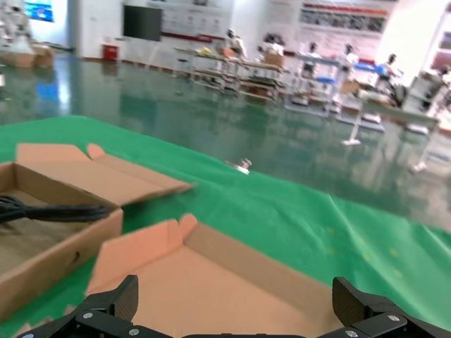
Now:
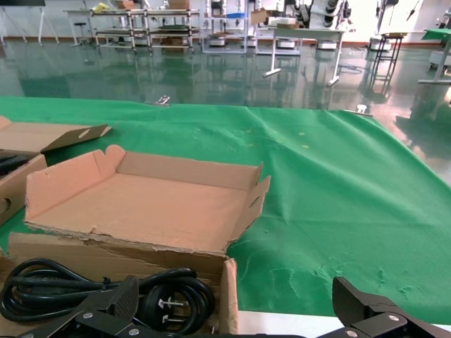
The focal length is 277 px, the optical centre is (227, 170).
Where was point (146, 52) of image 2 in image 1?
[231, 95]
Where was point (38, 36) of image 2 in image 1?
[146, 64]
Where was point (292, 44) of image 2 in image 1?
[377, 118]
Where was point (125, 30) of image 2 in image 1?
[219, 73]
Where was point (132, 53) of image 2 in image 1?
[218, 94]
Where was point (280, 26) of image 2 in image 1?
[370, 101]
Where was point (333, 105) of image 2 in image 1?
[412, 191]
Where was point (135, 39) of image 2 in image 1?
[225, 82]
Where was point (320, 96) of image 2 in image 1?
[397, 177]
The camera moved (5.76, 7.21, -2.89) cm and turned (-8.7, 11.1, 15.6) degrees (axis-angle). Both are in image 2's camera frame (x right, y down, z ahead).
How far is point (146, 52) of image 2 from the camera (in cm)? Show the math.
In image 1: (231, 95)
Lens distortion: small
Without the rotation = (231, 95) rotated by (8.7, -11.1, -15.6) degrees = (148, 55)
Disparity in y = 55 - 52 = 3 px, too small to triangulate
Estimated depth ≈ 443.5 cm
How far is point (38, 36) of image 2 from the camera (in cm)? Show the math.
In image 1: (146, 64)
Lens distortion: small
Without the rotation = (146, 64) rotated by (8.7, -11.1, -15.6) degrees = (38, 39)
Disparity in y = 39 - 36 = 3 px, too small to triangulate
Estimated depth ≈ 502.4 cm
